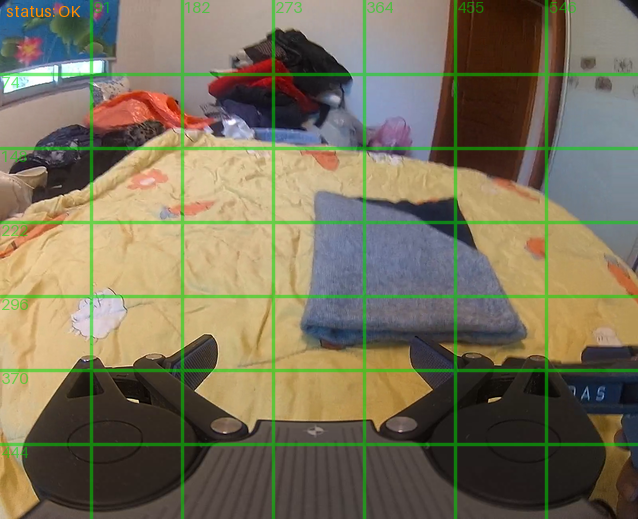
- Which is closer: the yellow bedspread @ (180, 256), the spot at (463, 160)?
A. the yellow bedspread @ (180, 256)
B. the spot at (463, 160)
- A
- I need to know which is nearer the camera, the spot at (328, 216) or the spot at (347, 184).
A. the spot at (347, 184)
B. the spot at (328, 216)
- B
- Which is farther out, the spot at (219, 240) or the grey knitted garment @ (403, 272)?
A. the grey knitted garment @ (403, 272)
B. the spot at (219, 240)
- B
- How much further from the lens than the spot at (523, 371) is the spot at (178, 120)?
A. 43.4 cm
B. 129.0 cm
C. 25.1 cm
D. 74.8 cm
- D
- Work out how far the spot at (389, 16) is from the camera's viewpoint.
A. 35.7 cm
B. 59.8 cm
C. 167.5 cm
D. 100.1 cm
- C
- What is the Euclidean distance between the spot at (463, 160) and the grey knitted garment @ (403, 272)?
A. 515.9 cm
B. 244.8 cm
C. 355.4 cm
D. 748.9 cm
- B
